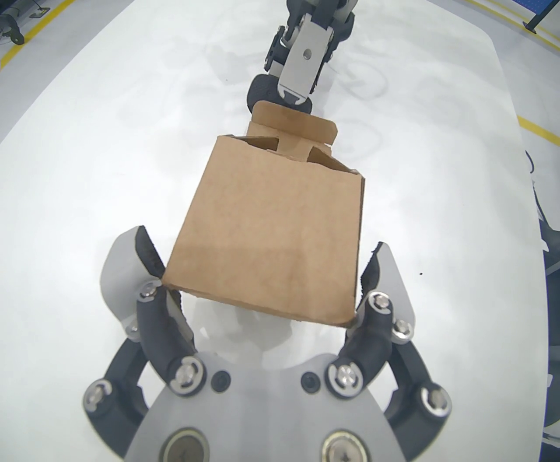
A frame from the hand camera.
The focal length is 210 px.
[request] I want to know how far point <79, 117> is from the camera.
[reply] 195 millimetres
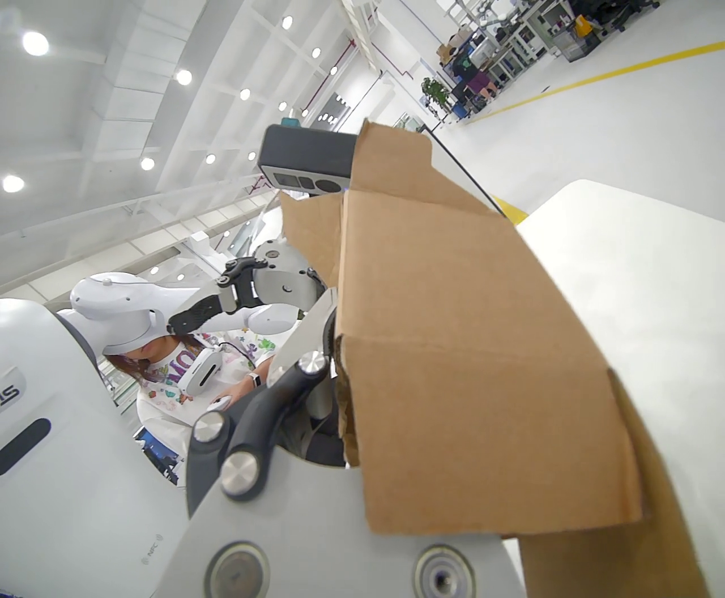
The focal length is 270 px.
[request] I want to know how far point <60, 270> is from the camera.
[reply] 4113 millimetres
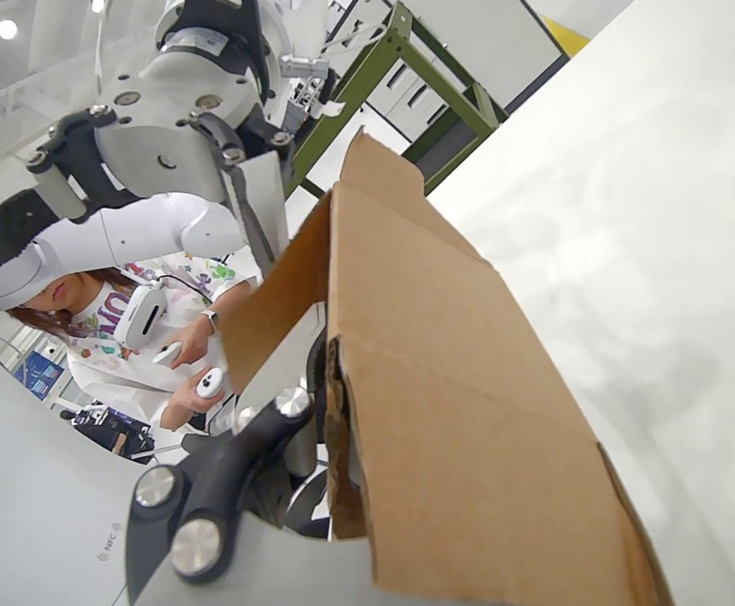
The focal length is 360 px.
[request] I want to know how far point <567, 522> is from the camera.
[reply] 77 millimetres
